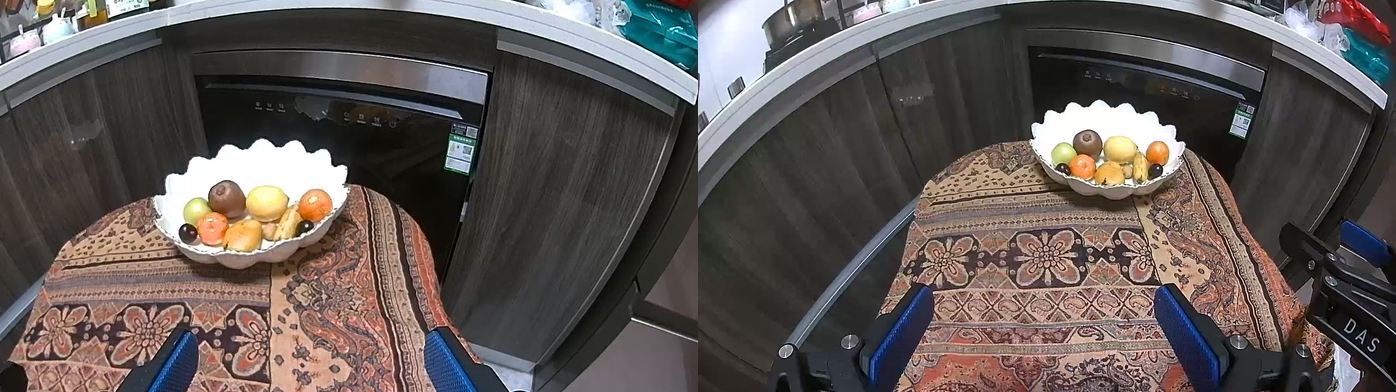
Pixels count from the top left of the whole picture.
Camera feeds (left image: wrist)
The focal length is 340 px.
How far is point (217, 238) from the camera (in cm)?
45.6
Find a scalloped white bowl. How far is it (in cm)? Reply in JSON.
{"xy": [252, 168], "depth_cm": 57.3}
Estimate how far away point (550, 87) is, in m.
0.358
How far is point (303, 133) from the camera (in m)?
0.634
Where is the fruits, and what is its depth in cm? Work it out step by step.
Pixel: (259, 215)
Edge pixels: (246, 203), (288, 203)
Size in the image = 288 − 246 = 42 px
Actual size ≈ 6.1 cm
Depth = focal length × actual size / size in the image = 340 × 6.1 / 42 = 49.4 cm
